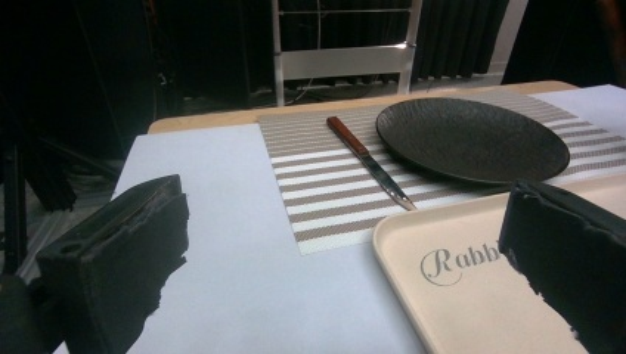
<question>Tell me if the spot at pixel 532,241 is beyond 100 millimeters from the camera.</question>
<answer>No.</answer>
<question>Tell me if the spot at pixel 140,33 is beyond 500 millimeters from the camera.</question>
<answer>Yes.</answer>
<question>Tell me if the spot at pixel 195,77 is beyond 4000 millimeters from the camera.</question>
<answer>No.</answer>
<question>Tell me if the spot at pixel 393,182 is beyond 100 millimeters from the camera.</question>
<answer>Yes.</answer>
<question>Tell me if the spot at pixel 49,64 is beyond 2000 millimeters from the camera.</question>
<answer>No.</answer>
